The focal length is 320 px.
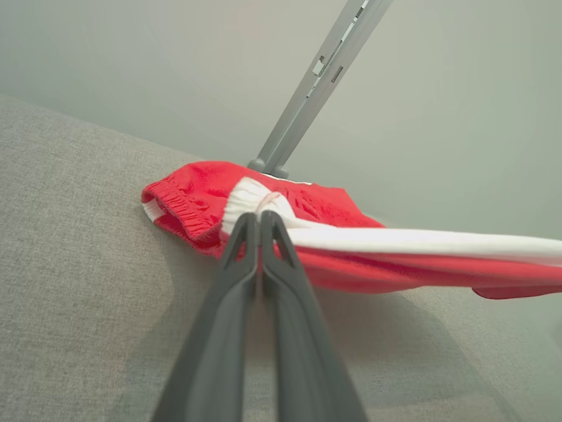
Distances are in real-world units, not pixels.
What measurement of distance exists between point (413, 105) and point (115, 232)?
0.725 metres

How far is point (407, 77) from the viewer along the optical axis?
698 millimetres

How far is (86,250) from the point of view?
200 millimetres

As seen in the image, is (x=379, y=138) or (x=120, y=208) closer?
(x=120, y=208)

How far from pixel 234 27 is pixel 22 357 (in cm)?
57.9

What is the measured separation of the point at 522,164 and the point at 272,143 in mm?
734

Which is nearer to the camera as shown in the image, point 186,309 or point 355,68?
point 186,309

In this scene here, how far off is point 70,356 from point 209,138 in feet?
1.924

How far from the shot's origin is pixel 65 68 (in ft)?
1.711

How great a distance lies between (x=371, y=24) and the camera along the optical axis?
60.5cm

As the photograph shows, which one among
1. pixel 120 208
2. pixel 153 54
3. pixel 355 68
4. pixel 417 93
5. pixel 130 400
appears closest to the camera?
pixel 130 400

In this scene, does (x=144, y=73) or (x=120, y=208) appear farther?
(x=144, y=73)

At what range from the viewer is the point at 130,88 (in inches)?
22.59

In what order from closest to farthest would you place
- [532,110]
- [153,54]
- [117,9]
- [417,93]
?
[117,9], [153,54], [417,93], [532,110]

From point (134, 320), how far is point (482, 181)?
3.399 ft

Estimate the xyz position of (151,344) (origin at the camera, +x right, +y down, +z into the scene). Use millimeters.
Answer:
(-78, 80, 181)

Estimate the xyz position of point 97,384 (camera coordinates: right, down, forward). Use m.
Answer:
(-0.095, 0.091, 0.153)

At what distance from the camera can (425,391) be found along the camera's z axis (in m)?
0.277

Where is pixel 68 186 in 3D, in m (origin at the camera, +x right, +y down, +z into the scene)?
(-0.169, -0.020, 0.231)

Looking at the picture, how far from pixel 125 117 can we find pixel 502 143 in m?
0.943

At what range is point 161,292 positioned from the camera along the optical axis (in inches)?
8.23

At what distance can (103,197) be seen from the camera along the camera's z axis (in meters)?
0.241

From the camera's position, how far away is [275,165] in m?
0.783
